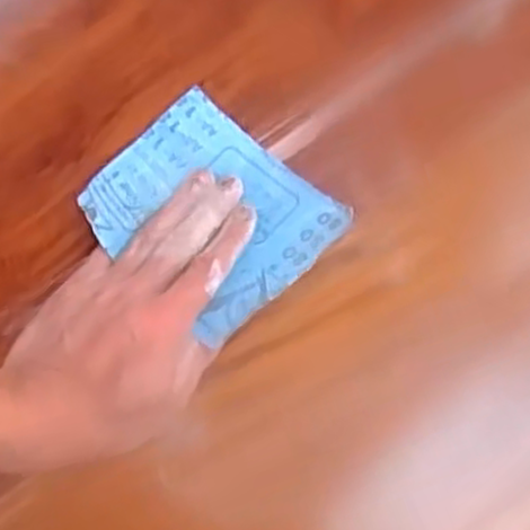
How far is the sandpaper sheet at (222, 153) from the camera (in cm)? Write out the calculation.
Endpoints: (133, 140), (291, 286)
Physical size ≈ 12.4 cm
Size in the image = √((291 - 133)² + (286 - 140)²) = 215 px
Focal length ≈ 840 px
Distance from the camera = focal length · physical size / size in the image = 840 · 12.4 / 215 = 48.4 cm
